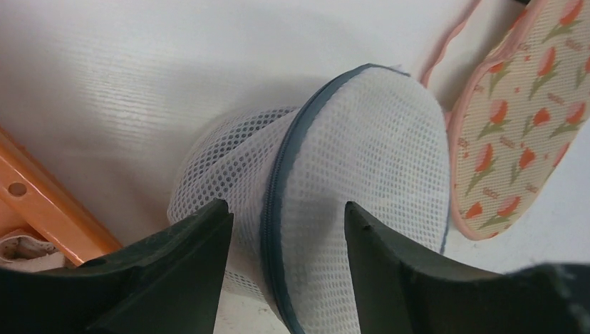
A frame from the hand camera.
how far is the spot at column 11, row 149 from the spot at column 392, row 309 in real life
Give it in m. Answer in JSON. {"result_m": 0.166}
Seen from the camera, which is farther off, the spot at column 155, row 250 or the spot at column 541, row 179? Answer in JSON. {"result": "spot at column 541, row 179"}
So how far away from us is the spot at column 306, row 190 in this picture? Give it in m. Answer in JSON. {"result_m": 0.132}
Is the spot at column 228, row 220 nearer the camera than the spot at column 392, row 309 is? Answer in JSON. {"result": false}
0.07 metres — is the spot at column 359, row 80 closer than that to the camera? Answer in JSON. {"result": false}
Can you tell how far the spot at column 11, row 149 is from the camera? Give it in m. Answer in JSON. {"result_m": 0.135}
